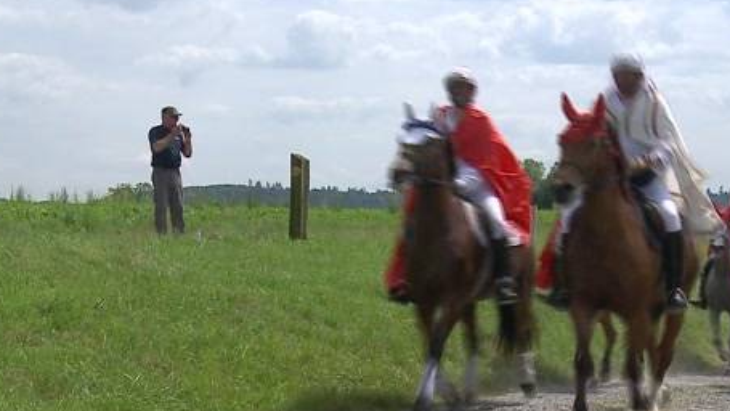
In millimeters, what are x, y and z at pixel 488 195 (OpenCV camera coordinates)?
(1195, -101, 14072)

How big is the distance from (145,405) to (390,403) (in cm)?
302

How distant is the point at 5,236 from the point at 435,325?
8.43 metres

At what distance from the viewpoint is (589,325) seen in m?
12.6

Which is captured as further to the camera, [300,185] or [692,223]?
[300,185]

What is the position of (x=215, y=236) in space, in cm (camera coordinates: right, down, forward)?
(-233, 49, 2262)

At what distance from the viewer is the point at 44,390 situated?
11.8 m

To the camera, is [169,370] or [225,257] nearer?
[169,370]

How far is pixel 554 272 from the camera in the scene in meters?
13.9

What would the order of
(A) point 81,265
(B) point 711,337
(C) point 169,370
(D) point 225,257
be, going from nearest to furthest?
1. (C) point 169,370
2. (A) point 81,265
3. (D) point 225,257
4. (B) point 711,337

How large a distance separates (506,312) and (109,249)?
513 cm

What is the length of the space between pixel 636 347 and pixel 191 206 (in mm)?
25795

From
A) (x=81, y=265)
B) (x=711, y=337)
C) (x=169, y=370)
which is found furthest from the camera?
(x=711, y=337)

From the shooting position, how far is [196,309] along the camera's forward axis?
15.0 m

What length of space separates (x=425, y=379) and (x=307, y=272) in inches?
246

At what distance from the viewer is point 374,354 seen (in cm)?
1576

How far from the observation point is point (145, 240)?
19.9 meters

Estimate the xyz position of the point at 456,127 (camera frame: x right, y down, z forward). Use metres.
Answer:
(0.91, -0.78, 14.49)

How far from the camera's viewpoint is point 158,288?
15377mm

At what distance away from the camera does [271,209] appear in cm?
3915

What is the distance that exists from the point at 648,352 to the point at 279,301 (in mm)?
4465

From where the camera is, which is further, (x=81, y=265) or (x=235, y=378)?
(x=81, y=265)

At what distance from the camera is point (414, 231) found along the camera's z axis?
12949 millimetres
